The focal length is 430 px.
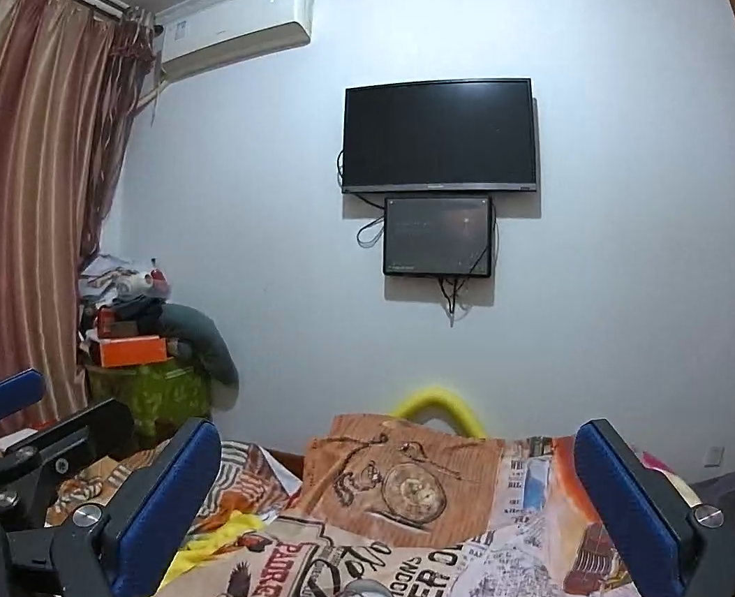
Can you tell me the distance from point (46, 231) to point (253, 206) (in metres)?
1.00

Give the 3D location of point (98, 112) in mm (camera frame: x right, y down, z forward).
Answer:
(-1441, -986, 1812)

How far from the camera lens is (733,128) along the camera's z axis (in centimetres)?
118.0

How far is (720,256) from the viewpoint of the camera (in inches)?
49.22

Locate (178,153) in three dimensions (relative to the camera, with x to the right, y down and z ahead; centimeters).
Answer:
(-98.0, -74.4, 198.3)

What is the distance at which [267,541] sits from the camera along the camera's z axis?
0.55m

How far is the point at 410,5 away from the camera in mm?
1576

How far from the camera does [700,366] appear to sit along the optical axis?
1.30 metres

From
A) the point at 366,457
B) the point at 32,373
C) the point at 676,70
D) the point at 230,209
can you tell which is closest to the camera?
the point at 32,373

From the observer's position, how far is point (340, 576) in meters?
0.49

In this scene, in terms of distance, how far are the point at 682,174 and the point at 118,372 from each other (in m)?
2.37

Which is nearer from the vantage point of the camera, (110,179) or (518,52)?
(518,52)

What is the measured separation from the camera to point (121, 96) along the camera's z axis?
189.6 centimetres

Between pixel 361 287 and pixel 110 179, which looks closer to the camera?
pixel 361 287

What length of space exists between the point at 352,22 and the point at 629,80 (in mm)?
1223

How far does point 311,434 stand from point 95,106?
1.99 m

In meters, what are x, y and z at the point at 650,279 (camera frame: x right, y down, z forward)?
(1.049, -0.074, 1.358)

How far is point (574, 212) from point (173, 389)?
5.720 feet

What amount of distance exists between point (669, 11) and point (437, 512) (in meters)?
2.09

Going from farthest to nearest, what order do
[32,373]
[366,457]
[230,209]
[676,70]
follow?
[230,209]
[676,70]
[366,457]
[32,373]

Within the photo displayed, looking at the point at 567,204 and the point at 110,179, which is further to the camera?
the point at 110,179

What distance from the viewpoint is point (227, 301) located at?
1.91 m

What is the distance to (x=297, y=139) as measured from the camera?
176.8cm
